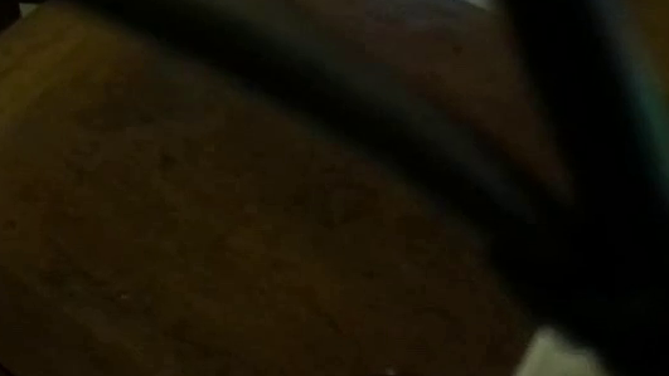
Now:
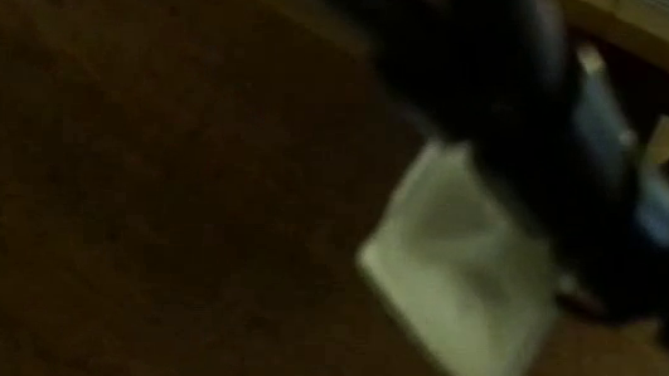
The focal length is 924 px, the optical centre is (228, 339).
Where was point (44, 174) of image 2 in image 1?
[289, 198]
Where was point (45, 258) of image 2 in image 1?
[279, 287]
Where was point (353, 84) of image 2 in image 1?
out of view
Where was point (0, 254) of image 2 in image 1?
[224, 278]
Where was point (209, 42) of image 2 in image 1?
[502, 78]
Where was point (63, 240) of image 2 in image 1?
[304, 270]
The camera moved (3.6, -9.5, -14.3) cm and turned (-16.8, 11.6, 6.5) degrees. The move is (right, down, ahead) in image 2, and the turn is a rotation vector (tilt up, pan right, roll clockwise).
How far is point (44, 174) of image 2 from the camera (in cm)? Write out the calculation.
In image 1: (289, 198)
Lens distortion: small
With the camera's turn undone = (289, 198) rotated by (16.8, -11.6, -6.5) degrees = (62, -100)
Disparity in y = -100 - 174 = -274 px
Pixels from centre = -100 - 339 = -439 px
Depth = (focal length × move down - pixels from centre × move ahead) / disparity = (924 × (-9.5) - (-439) × (-14.3)) / (-274) = (-8778 - 6277.7) / (-274) = -15055.7 / (-274) = 54.9 cm
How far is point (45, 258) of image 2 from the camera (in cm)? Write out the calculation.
In image 1: (279, 287)
Lens distortion: small
With the camera's turn undone = (279, 287) rotated by (16.8, -11.6, -6.5) degrees = (64, 5)
Disparity in y = 5 - 258 = -253 px
Pixels from centre = 5 - 339 = -334 px
Depth = (focal length × move down - pixels from centre × move ahead) / disparity = (924 × (-9.5) - (-334) × (-14.3)) / (-253) = (-8778 - 4776.2) / (-253) = -13554.2 / (-253) = 53.6 cm
